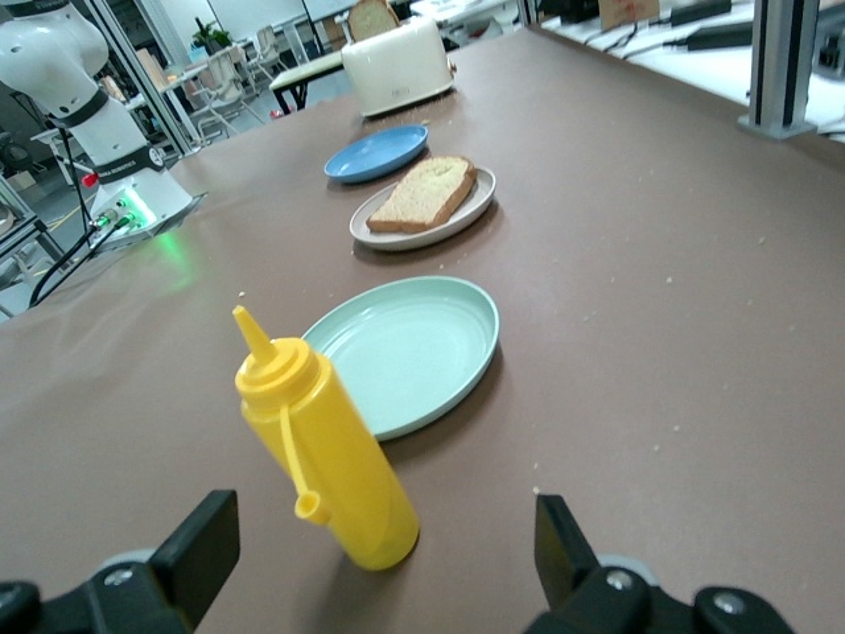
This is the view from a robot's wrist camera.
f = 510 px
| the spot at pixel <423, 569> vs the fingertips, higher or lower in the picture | lower |
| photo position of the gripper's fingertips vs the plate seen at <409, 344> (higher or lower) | lower |
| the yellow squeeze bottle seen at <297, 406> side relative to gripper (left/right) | left |
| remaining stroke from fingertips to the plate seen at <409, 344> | 11.9 in |
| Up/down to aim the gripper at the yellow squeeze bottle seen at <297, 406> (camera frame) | up |
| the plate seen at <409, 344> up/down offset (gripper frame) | up 0.1 in |
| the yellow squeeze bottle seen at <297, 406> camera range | 9.0 in |
